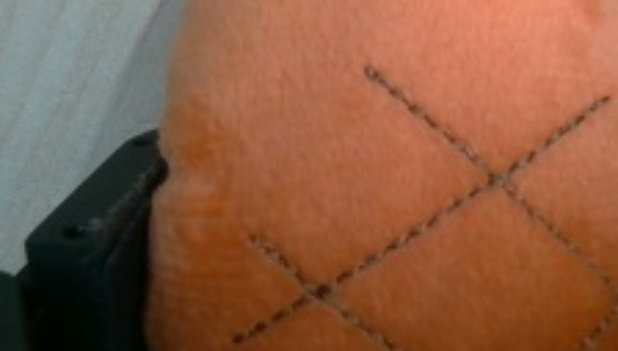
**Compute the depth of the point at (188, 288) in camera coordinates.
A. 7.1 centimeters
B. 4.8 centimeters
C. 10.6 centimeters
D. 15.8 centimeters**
A

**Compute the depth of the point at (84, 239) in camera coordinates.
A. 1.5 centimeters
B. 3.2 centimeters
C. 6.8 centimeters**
C

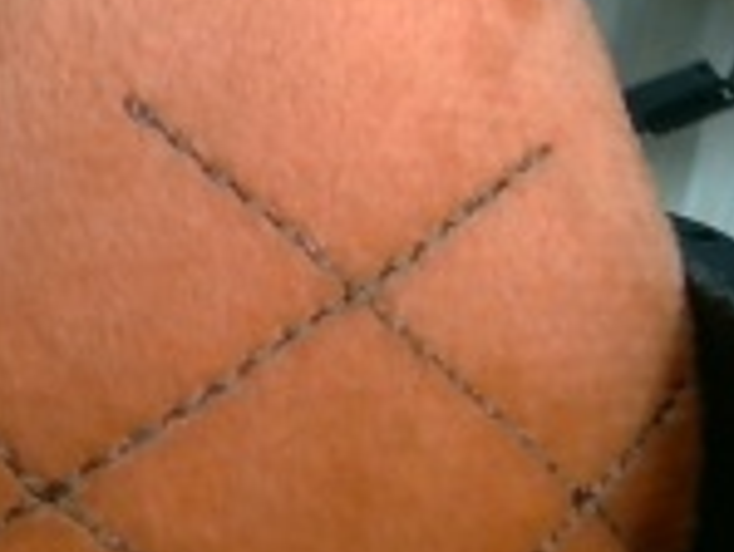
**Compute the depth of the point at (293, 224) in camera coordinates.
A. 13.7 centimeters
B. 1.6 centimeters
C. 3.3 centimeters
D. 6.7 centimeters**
D

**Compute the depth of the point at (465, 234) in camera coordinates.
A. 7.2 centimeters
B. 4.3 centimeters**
A

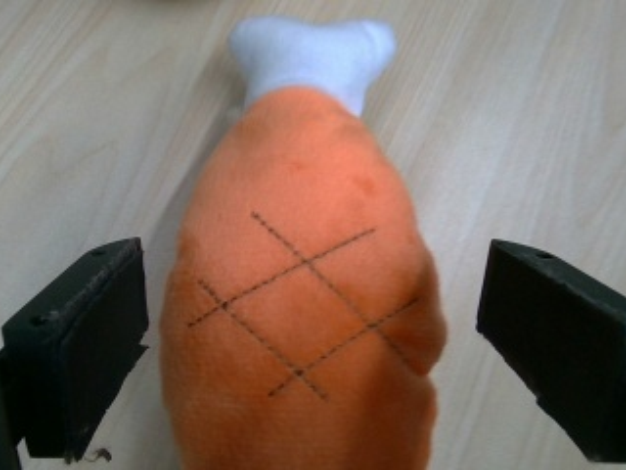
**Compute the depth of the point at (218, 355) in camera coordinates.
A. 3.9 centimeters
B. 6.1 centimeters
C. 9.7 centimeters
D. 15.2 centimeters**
C

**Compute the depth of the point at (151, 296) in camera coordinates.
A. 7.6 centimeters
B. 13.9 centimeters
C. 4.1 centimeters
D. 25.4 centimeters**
B

